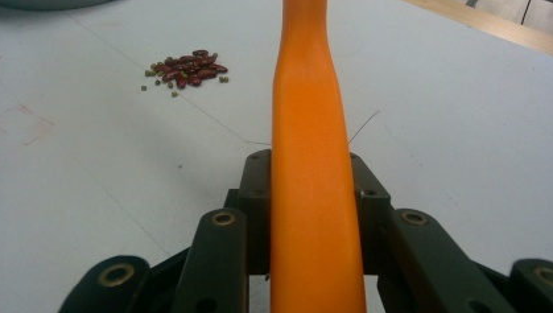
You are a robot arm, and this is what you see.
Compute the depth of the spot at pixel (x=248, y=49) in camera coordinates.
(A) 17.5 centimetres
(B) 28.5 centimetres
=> B
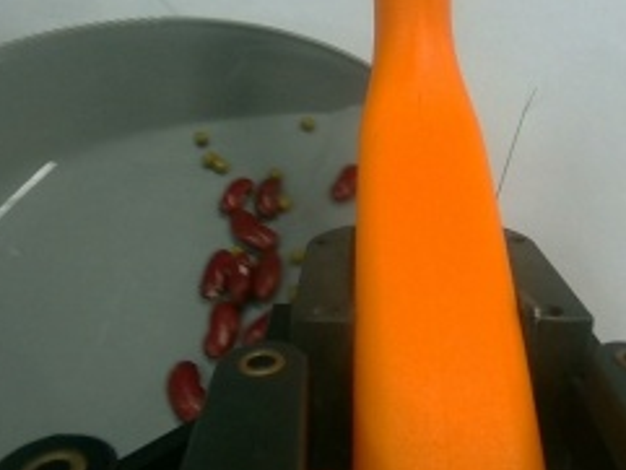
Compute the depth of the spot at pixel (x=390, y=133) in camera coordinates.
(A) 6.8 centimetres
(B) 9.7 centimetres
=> B
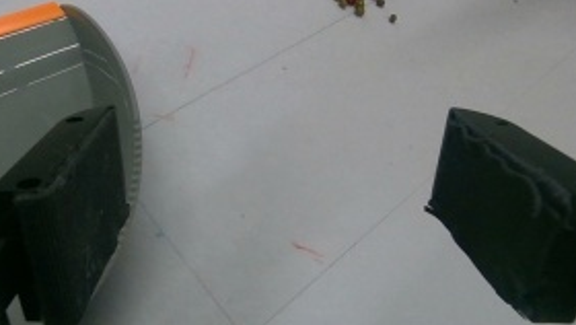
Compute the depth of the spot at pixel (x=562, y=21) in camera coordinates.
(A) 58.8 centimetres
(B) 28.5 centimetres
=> B
